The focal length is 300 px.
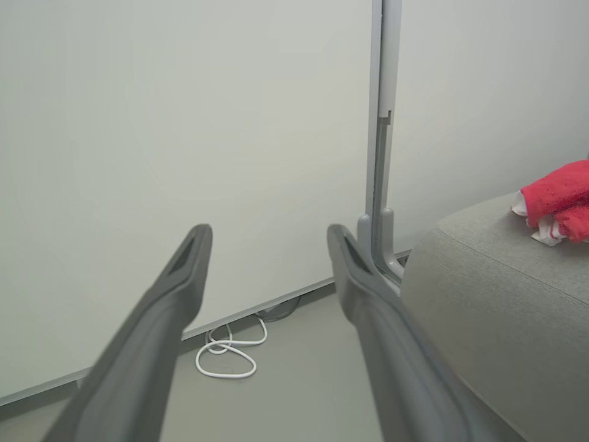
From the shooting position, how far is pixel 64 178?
481 millimetres

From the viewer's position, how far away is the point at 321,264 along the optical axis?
32.74 inches

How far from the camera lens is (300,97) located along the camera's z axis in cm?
62.5

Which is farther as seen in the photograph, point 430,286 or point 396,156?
point 396,156

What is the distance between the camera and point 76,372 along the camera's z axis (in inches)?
24.23

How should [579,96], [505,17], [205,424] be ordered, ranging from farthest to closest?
1. [579,96]
2. [505,17]
3. [205,424]

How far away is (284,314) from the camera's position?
0.851m

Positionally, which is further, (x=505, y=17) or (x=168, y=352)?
(x=505, y=17)

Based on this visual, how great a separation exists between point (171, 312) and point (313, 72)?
0.638m

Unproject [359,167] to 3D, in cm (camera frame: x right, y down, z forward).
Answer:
(16.4, -13.7, 76.6)

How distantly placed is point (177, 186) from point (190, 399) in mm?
459

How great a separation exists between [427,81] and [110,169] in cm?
75.5

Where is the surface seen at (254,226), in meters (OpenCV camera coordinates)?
(-0.092, 0.011, 0.687)

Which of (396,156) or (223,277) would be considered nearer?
(223,277)

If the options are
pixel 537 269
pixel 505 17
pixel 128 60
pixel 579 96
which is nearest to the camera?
pixel 537 269

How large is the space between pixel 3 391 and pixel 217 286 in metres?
0.475

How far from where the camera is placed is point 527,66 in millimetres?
913

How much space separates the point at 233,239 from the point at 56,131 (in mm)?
380

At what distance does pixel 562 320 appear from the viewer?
1.204ft

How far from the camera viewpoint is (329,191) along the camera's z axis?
75.1 cm

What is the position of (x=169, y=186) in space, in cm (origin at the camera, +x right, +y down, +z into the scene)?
(-24.2, -6.6, 56.7)

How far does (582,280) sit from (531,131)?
0.909m

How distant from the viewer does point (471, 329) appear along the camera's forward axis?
0.477 metres
